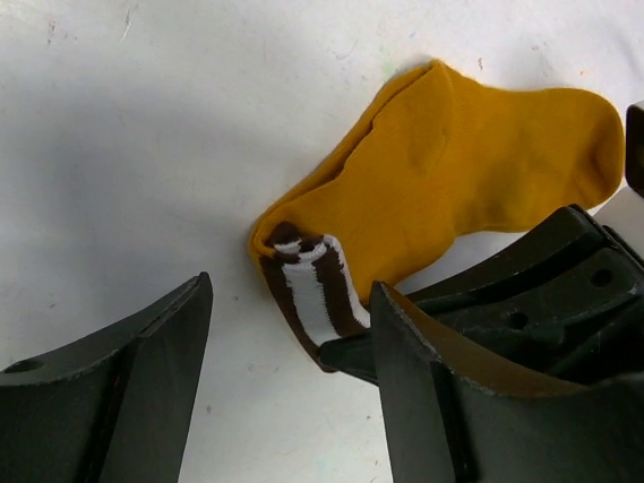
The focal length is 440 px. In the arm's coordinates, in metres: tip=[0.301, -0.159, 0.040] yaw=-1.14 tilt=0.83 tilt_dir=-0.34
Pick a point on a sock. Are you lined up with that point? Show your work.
Sock: at (451, 156)
Going straight down, the gripper lands at: (265, 273)
Error right in the picture ≈ 0.110 m
Error up in the picture ≈ 0.033 m
Picture right, in the arm's axes = (cos(yaw), sin(yaw)) = (cos(-1.14), sin(-1.14)) = (0.418, -0.909)
Picture up, in the arm's axes = (-sin(yaw), cos(yaw)) = (0.909, 0.418)
Move = error right * picture right + error up * picture up = 0.110 * (0.418, -0.909) + 0.033 * (0.909, 0.418) = (0.076, -0.086) m
Goal = tip + move = (0.301, -0.159) + (0.076, -0.086) = (0.377, -0.245) m
Length of the move = sqrt(0.076^2 + (-0.086)^2) = 0.115 m
Lined up (within 0.02 m)? 0.115 >= 0.02, so no
